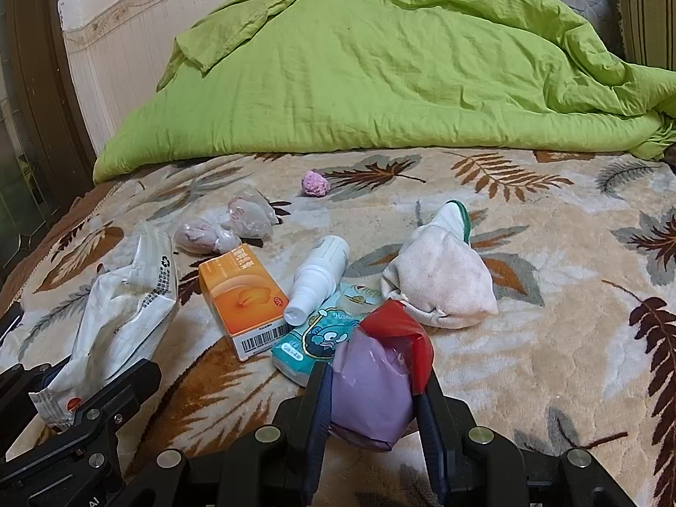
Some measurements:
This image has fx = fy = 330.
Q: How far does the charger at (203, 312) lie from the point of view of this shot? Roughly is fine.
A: This photo doesn't show any charger.
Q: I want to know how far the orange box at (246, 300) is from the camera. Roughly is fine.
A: Measured from the camera, the orange box at (246, 300) is 21 centimetres away.
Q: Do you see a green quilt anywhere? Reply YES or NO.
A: YES.
